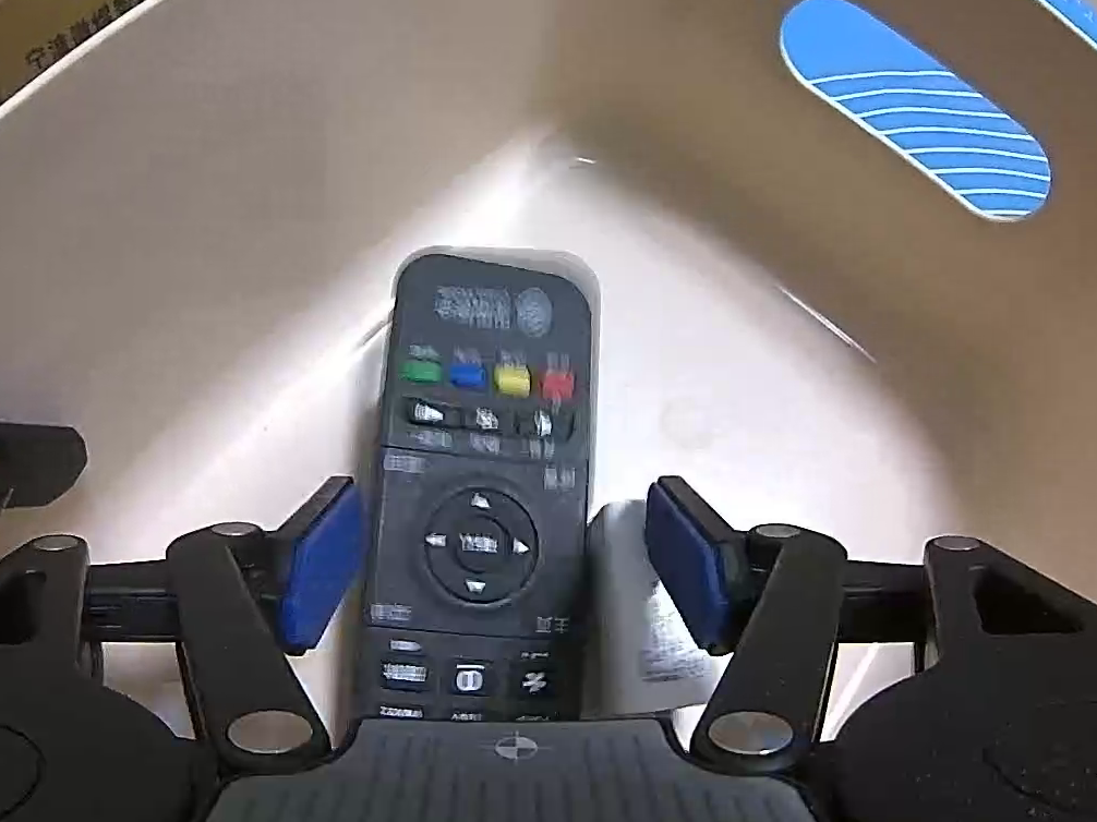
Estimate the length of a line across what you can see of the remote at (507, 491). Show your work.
Real size: about 5.1 cm
Edges: (369, 480), (589, 498)
Size in the image = sqrt((589 - 369)^2 + (498 - 480)^2) = 221 px
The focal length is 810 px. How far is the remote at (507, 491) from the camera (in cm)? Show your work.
Distance = focal length * real size / size in the image = 810 * 5.1 / 221 = 18.7 cm
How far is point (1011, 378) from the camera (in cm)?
20.1
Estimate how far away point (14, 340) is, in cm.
12.7
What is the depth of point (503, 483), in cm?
18.2
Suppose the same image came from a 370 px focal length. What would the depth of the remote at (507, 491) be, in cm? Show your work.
Distance = focal length * real size / size in the image = 370 * 5.1 / 221 = 8.5 cm
